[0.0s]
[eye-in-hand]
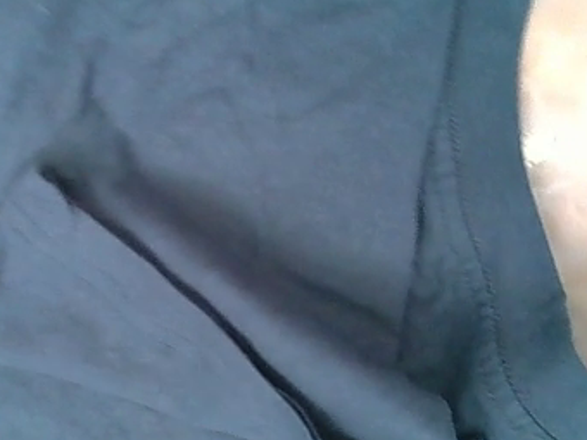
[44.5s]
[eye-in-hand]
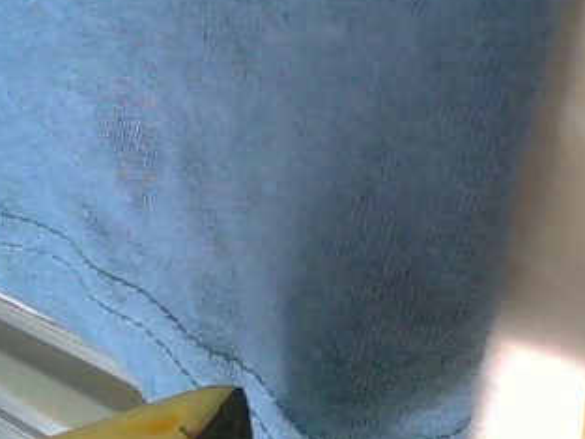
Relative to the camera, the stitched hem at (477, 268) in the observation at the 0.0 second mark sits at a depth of 20.3 centimeters.
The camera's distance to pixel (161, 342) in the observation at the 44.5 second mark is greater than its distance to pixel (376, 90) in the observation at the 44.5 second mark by 5.2 centimeters.
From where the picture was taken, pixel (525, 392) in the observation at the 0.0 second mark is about 19.2 centimeters away.
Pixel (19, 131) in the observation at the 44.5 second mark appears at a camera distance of 12.5 centimeters.
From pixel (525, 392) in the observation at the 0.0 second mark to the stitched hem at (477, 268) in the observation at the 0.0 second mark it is 3.6 centimeters.
